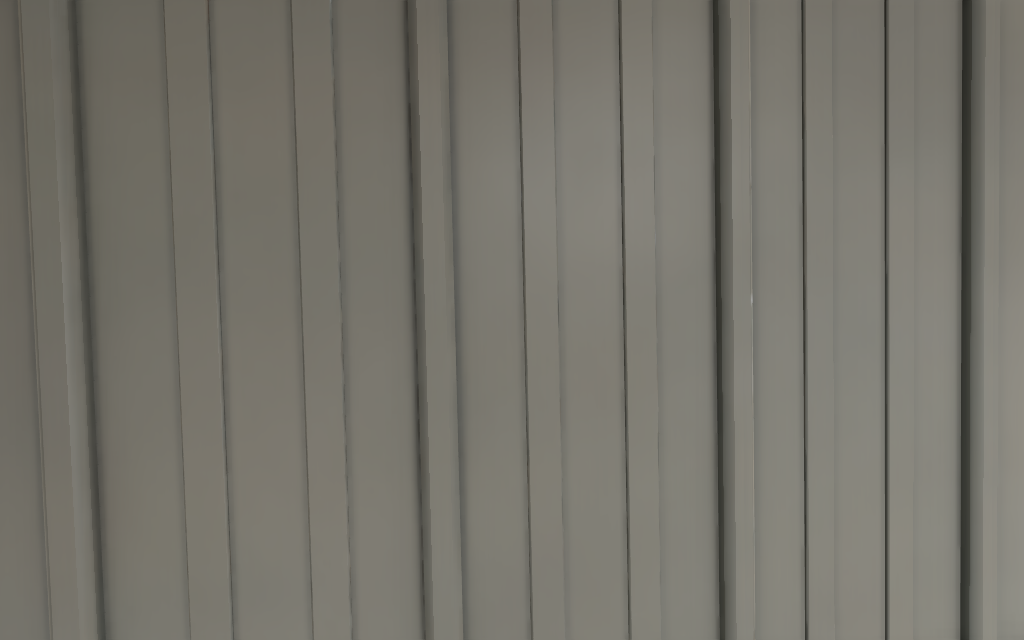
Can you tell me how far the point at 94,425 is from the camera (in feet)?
0.991

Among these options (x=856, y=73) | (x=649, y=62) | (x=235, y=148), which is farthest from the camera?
(x=856, y=73)

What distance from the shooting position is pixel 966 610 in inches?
16.14

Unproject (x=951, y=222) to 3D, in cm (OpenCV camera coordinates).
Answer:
(37.2, -8.2, 40.4)

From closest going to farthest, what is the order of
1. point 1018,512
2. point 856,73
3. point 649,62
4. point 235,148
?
1. point 235,148
2. point 649,62
3. point 856,73
4. point 1018,512

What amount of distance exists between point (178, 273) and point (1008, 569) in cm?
70.9

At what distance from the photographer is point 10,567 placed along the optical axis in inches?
11.70

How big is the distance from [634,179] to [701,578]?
0.313 metres

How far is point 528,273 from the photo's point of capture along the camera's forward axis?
0.343 m

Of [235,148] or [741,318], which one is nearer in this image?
[235,148]

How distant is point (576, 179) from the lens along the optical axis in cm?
35.0

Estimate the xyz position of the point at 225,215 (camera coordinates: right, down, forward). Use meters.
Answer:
(-0.187, -0.068, 0.312)

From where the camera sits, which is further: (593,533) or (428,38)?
(593,533)

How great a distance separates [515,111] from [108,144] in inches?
10.34

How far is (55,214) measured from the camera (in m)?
0.285

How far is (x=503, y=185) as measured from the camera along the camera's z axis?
0.342 metres

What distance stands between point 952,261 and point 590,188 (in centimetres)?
32.4

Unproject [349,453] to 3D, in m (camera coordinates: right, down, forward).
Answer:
(-0.112, 0.092, 0.329)

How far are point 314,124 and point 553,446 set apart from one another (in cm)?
27.7

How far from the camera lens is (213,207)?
1.013 ft

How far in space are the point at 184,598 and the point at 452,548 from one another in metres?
0.177

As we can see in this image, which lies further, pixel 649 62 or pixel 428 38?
pixel 649 62

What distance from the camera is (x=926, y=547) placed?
1.337ft
